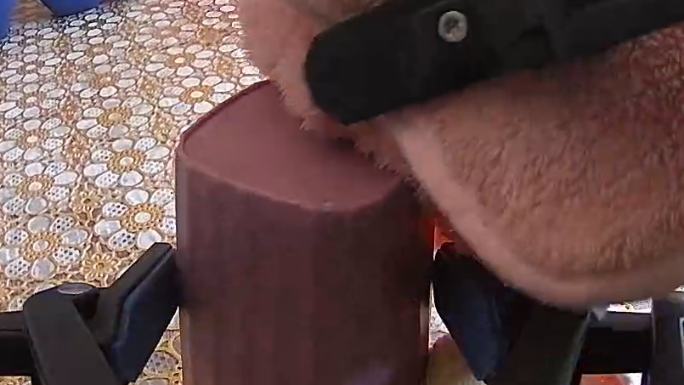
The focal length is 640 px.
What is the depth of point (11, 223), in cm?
27.8
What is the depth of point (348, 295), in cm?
11.0
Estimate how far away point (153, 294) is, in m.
0.111
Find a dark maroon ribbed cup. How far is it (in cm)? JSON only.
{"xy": [302, 270], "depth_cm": 10.8}
